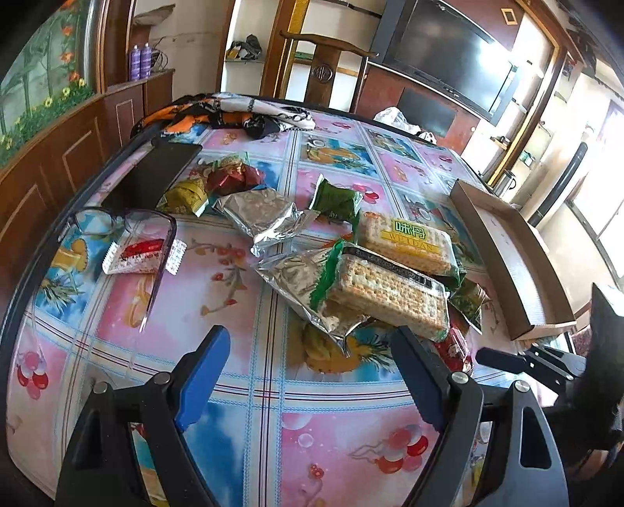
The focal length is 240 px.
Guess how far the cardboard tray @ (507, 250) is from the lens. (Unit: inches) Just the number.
12.9
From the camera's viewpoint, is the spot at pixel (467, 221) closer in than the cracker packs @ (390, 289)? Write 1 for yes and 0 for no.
0
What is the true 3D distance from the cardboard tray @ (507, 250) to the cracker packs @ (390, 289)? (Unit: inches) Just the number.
13.7
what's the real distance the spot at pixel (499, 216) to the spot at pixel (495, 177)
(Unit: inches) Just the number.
84.9
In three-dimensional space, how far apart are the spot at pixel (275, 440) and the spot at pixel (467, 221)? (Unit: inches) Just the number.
16.0
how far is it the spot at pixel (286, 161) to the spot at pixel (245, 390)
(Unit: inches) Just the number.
11.7
